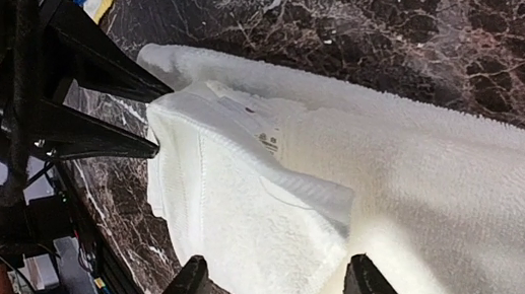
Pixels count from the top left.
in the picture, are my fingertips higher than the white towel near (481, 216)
No.
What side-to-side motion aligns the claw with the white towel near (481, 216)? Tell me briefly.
Maybe 65 mm right.
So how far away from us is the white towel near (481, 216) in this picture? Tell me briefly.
I'd estimate 93 mm.
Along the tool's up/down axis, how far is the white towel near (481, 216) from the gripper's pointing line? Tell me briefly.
Just 13 mm up.
